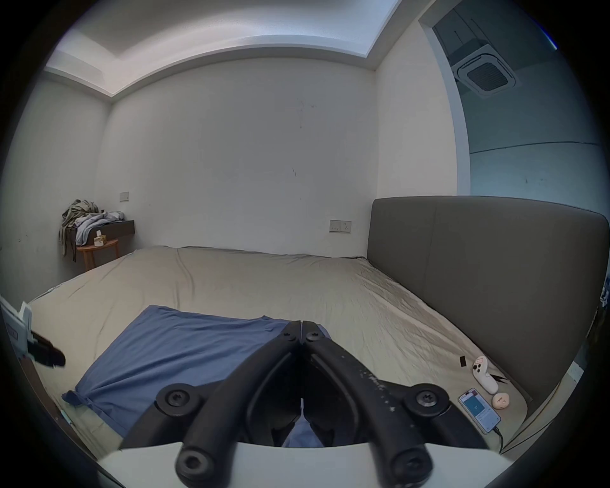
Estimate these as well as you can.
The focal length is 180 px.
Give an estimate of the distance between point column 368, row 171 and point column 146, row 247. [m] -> Point column 368, row 171 and point column 146, row 247 sit about 2.081 m from each other.
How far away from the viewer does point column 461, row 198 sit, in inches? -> From the viewpoint of this photo, point column 461, row 198 is 19.7 in away.
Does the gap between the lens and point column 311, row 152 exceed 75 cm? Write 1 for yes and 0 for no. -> 1
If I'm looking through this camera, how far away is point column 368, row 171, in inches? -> In camera coordinates, point column 368, row 171 has a depth of 52.9 in.
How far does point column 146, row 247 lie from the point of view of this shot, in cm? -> The estimated depth of point column 146, row 247 from the camera is 123.7 cm.
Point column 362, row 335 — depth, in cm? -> In this image, the depth of point column 362, row 335 is roughly 52.1 cm.
